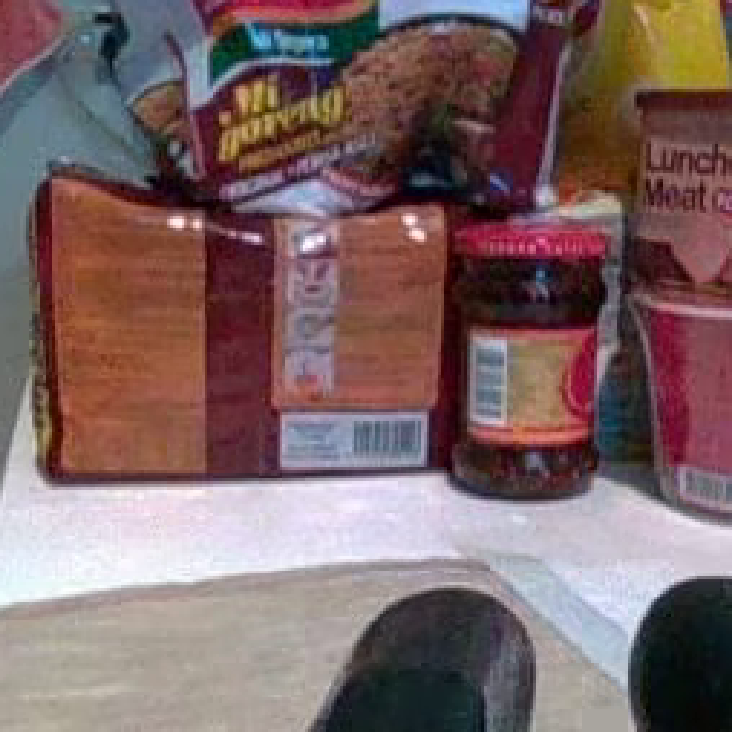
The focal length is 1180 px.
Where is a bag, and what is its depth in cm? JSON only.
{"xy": [347, 41], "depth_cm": 43.6}
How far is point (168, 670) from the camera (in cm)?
30.7
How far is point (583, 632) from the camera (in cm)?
34.0
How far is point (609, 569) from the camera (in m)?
0.39
